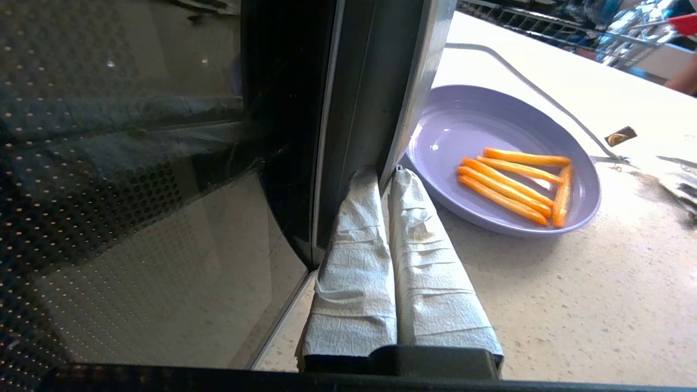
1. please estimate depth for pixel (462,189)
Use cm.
Depth: 32.9 centimetres.
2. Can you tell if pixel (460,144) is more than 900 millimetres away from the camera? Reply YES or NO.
NO
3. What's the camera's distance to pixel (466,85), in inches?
Close to 15.4 inches.
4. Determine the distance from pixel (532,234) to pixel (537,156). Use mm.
They're about 121 millimetres apart.
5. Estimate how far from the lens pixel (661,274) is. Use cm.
The camera is 29.6 centimetres from pixel (661,274).
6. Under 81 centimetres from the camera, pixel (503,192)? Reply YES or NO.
YES
